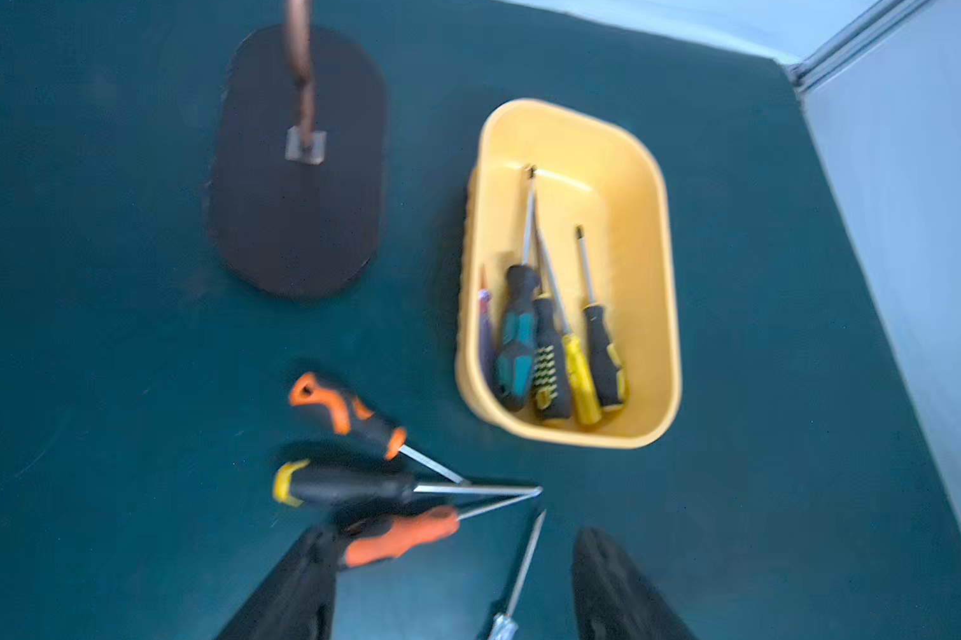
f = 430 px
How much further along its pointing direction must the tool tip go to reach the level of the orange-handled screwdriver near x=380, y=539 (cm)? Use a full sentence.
The forward distance from the fingertips along the gripper's axis to the orange-handled screwdriver near x=380, y=539 is 11.3 centimeters.
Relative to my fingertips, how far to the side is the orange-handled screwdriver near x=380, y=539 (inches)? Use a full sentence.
The side offset from the fingertips to the orange-handled screwdriver near x=380, y=539 works out to 1.9 inches left.
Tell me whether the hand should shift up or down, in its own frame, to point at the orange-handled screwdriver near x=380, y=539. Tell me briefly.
It's down in the gripper's frame.
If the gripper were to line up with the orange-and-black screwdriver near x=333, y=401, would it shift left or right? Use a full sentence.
Measured against the claw, the orange-and-black screwdriver near x=333, y=401 lies left.
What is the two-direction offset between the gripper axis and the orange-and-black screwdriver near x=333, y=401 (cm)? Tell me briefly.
Shift 8.1 centimeters left and 8.3 centimeters down.
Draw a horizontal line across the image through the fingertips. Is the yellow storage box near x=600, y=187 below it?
No.
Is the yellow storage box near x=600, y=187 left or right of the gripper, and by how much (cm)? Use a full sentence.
Measured left/right from the fingertips, the yellow storage box near x=600, y=187 sits 13.3 centimeters right.
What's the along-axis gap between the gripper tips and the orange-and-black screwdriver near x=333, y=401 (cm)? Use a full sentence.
Along the gripper's pointing direction, the orange-and-black screwdriver near x=333, y=401 lies ahead of the fingertips by 16.1 centimeters.
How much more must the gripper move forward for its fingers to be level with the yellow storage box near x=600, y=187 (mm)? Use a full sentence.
Along the tool axis, the yellow storage box near x=600, y=187 sits beyond the tool tip by 345 millimeters.
